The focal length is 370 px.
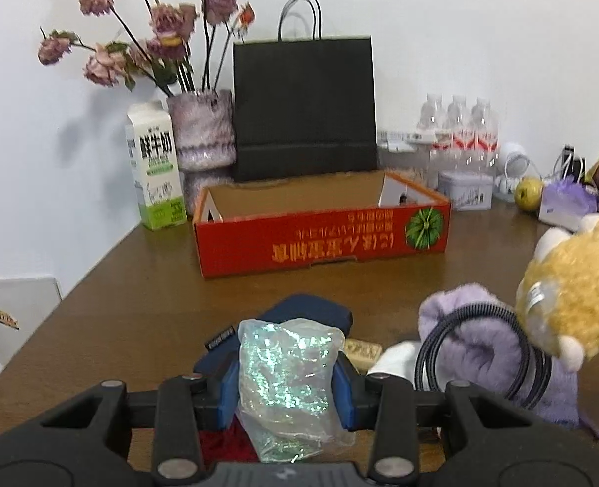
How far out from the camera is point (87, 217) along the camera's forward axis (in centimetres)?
79.3

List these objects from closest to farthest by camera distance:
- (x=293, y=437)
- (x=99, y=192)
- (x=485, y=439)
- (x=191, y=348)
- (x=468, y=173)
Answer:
(x=485, y=439) → (x=293, y=437) → (x=191, y=348) → (x=468, y=173) → (x=99, y=192)

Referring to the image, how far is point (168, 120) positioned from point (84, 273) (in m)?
0.502

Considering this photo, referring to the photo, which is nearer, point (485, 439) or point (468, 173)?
point (485, 439)

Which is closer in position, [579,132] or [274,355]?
[274,355]

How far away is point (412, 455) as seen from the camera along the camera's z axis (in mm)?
61

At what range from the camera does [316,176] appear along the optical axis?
0.640m

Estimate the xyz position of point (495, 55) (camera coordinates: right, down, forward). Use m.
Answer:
(0.448, -0.437, 0.686)

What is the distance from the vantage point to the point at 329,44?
1.932 ft

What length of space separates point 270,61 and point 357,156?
0.234 m

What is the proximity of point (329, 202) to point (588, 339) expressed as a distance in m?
0.561

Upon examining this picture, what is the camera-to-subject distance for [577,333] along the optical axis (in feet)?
0.371

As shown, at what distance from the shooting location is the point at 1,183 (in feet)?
2.440

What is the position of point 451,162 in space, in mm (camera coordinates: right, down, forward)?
(321, -175, 728)

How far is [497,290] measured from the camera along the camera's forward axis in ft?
1.227

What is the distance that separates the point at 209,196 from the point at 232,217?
0.064m

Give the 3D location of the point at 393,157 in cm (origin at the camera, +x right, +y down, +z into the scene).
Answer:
(17.8, -16.5, 67.5)

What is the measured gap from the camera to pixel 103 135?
73.0 cm

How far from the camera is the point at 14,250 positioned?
0.812 meters

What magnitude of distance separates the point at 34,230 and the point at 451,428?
1.030 metres

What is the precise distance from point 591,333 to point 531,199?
0.624 m

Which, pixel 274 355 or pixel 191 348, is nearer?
pixel 274 355

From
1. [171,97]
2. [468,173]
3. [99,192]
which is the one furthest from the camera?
[99,192]
